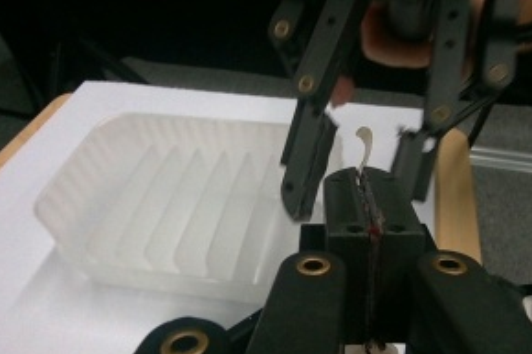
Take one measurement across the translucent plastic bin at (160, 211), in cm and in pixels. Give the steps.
Actual size ≈ 15.9 cm
Edges: (160, 289), (176, 117)
Size in the image = √((176 - 160)² + (289 - 117)²) = 173 px
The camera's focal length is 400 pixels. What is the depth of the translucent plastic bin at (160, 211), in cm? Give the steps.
Depth = focal length · actual size / size in the image = 400 · 15.9 / 173 = 36.8 cm
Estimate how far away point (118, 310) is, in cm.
34.0
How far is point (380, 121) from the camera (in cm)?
49.8
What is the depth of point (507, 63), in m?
0.132
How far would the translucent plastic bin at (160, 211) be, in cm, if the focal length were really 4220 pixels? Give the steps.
Depth = focal length · actual size / size in the image = 4220 · 15.9 / 173 = 387.8 cm
